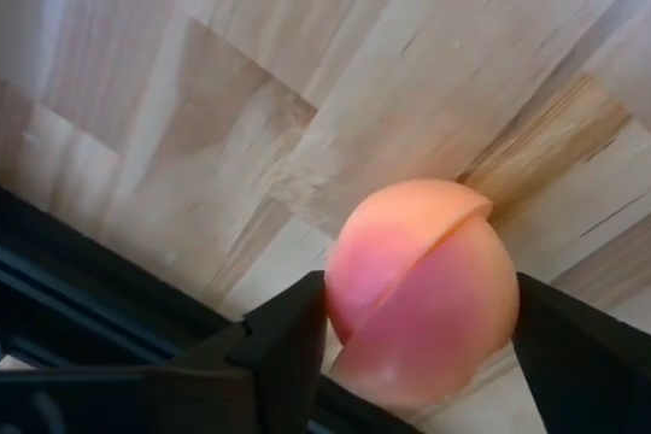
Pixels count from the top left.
Prompt: Quick one: fingertip distance to the pink fruit at (421,277)?
Response: 0.028 m.

